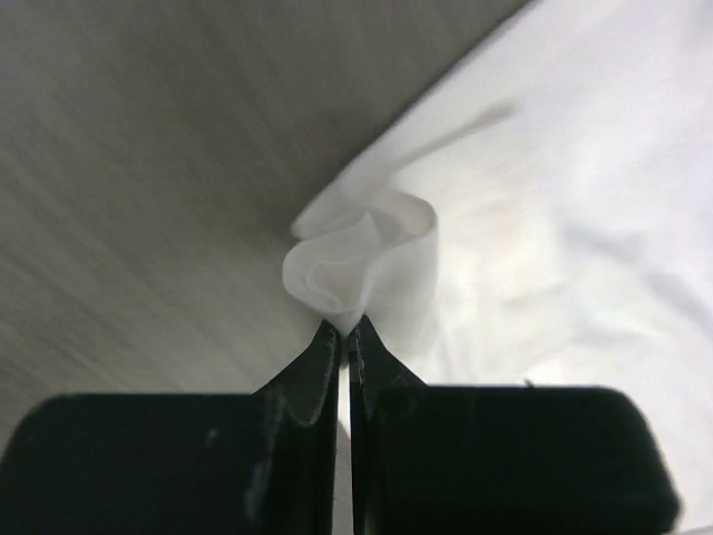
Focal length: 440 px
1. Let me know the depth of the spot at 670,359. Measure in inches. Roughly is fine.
Maybe 11 in.
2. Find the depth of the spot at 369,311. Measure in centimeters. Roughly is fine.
Somewhere near 18 cm.
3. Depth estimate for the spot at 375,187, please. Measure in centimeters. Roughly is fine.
Close to 17 cm.
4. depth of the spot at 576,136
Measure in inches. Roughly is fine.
Estimated at 7 in.
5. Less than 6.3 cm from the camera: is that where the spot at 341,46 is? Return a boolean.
False
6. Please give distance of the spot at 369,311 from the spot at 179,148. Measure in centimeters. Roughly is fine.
~9 cm
